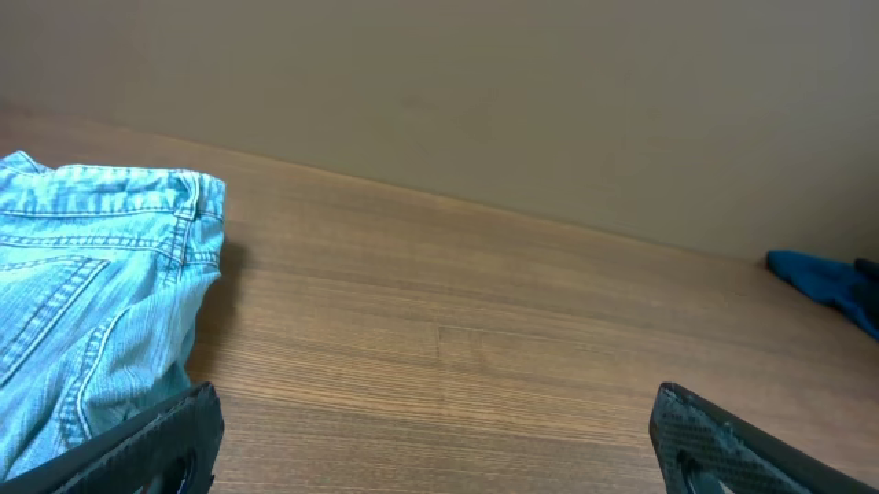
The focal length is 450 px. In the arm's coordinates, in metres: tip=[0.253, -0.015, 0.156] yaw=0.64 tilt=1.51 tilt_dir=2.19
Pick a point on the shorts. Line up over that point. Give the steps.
Shorts: pixel (103, 302)
Going straight down, the gripper lands: below the picture
Error right in the picture ≈ -0.167 m
Error up in the picture ≈ 0.139 m
Picture right, in the arm's axes = (cos(yaw), sin(yaw)) = (cos(0.64), sin(0.64)) = (0.802, 0.597)
Picture up, in the arm's axes = (-sin(yaw), cos(yaw)) = (-0.597, 0.802)
Move = error right × picture right + error up × picture up = -0.167 × (0.802, 0.597) + 0.139 × (-0.597, 0.802) = (-0.217, 0.012) m
New position = tip + move = (0.253, -0.015) + (-0.217, 0.012) = (0.036, -0.003) m
Distance to move = √((-0.217)² + 0.012²) = 0.217 m
Lined up to begin with (within 0.02 m)? 0.217 ≥ 0.02, so no
